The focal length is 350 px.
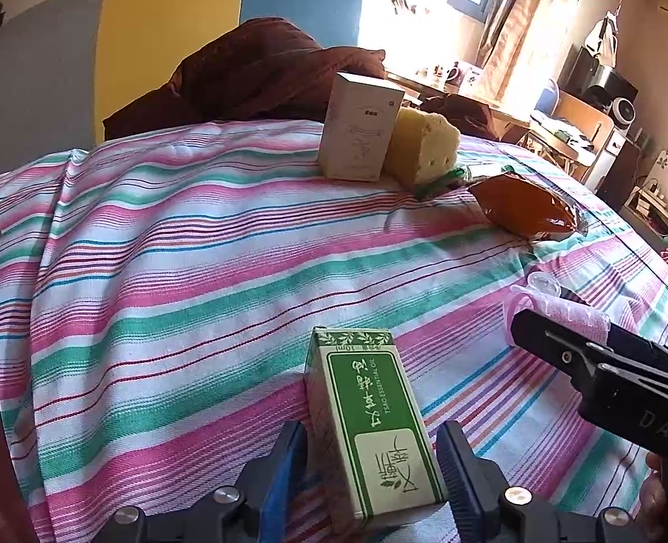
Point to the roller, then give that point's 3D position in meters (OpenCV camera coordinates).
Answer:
(565,309), at (0.130, 0.016, 0.164)

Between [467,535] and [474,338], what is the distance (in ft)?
0.432

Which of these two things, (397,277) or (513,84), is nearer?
(397,277)

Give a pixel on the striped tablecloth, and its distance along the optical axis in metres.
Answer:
(181, 281), 0.177 metres

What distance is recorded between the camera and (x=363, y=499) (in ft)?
0.265

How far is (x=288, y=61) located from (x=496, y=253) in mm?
331

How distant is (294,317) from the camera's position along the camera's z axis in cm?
17.1

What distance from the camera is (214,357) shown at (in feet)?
0.472

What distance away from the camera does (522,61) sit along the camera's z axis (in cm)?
129.9

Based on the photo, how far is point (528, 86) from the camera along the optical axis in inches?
54.46

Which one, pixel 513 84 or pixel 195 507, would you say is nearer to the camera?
pixel 195 507

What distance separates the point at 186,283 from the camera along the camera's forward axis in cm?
17.7

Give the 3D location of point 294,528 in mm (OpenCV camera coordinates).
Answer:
(-16, 85, 93)

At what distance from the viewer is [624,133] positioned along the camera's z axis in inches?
65.09

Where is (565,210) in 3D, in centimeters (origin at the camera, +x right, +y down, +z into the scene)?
(20.2, -6.4, 25.7)

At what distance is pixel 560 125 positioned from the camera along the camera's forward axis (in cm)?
146.3

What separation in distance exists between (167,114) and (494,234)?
0.439 m

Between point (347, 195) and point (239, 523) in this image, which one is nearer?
point (239, 523)
